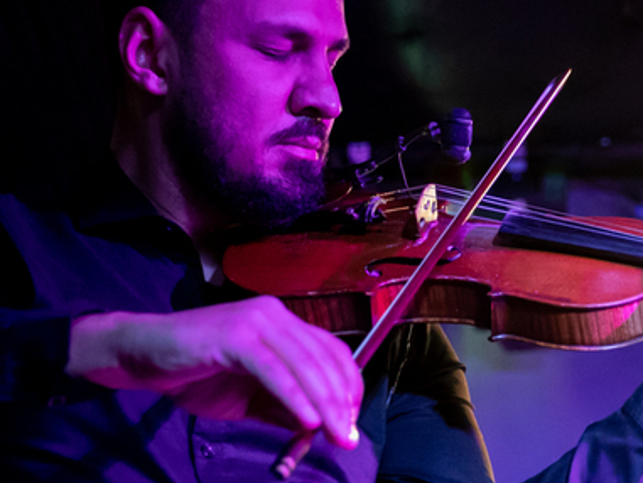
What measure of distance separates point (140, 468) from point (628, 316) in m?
0.71

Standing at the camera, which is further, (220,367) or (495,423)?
(495,423)

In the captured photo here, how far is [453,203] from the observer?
201 centimetres

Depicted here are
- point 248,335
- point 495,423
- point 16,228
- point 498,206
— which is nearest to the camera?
point 248,335

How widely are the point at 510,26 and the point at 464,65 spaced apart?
36cm

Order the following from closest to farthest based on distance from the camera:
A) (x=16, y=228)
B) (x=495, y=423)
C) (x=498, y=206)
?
(x=16, y=228) → (x=498, y=206) → (x=495, y=423)

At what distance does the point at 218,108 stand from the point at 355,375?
906mm

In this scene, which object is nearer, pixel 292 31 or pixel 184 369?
pixel 184 369

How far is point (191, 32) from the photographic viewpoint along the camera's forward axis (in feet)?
6.30

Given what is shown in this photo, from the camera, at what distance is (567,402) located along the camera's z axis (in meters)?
5.29

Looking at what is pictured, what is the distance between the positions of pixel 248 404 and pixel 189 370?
71 millimetres

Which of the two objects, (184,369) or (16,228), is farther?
(16,228)

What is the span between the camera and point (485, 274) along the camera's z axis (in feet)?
5.71

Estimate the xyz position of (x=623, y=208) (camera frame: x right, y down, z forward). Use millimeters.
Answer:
(1388, -159, 5506)

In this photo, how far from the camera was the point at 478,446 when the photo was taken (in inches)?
68.1

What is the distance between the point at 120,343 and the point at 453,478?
2.39ft

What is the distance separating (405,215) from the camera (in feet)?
6.41

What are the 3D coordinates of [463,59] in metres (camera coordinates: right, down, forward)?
(0.56, -0.71, 4.79)

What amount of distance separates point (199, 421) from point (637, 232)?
0.74 meters

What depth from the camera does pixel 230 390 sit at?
3.47 feet

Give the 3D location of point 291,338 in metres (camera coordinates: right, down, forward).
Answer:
(-0.02, 0.08, 0.99)

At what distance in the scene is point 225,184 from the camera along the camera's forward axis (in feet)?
5.93

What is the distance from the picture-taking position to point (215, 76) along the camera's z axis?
1.85m
